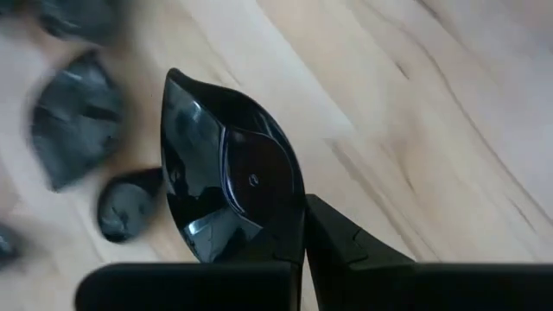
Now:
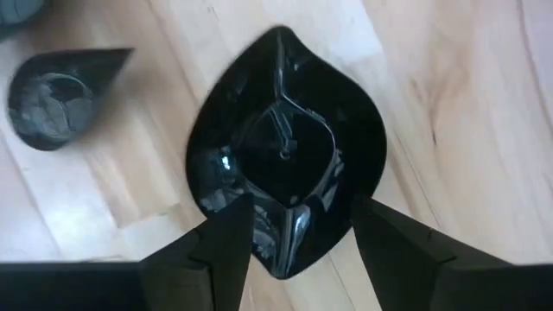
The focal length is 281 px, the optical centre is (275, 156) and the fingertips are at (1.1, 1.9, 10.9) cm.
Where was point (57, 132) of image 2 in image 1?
[130, 228]
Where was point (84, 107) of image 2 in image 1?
[146, 207]
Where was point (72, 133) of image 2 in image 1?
[140, 227]
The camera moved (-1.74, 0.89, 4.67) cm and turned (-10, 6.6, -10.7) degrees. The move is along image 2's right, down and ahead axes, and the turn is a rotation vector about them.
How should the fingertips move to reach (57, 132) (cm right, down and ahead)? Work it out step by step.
Same point in image 1: (130, 228)
Lens distortion: small
With the camera's turn undone = (130, 228) rotated by (10, -6.6, 10.7) degrees = (83, 149)
Parallax in x = 83 - 57 = 26 px
Pixels from centre = 83 - 275 = -192 px
Depth = (focal length * move right - pixels from centre * move ahead) / parallax = (281 * (-1.74) - (-192) * 4.67) / 26 = (-488.94 - (-896.64)) / 26 = 407.7 / 26 = 15.7 cm
Right of the camera ~ -12.4 cm
Down from the camera ~ -1.3 cm
Offset = (right, down, depth) - fingertips = (-12.4, -1.3, 15.7) - (1.1, 1.9, 10.9) = (-13.5, -3.2, 4.8) cm
Between the fingers? no
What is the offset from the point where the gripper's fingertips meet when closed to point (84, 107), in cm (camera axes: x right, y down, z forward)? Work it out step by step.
Same point in image 1: (146, 207)
Lens distortion: small
With the camera's turn undone = (146, 207) rotated by (10, -6.6, 10.7) degrees = (103, 130)
Parallax in y = 130 - 107 = 23 px
Pixels from centre = 130 - 156 = -26 px
Depth = (focal length * move down - pixels from centre * move ahead) / parallax = (281 * 0.89 - (-26) * 4.67) / 23 = (250.09 - (-121.42)) / 23 = 371.51 / 23 = 16.2 cm
Right of the camera ~ -11.2 cm
Down from the camera ~ -2.8 cm
Offset = (right, down, depth) - fingertips = (-11.2, -2.8, 16.2) - (1.1, 1.9, 10.9) = (-12.3, -4.7, 5.3) cm
Between the fingers? no
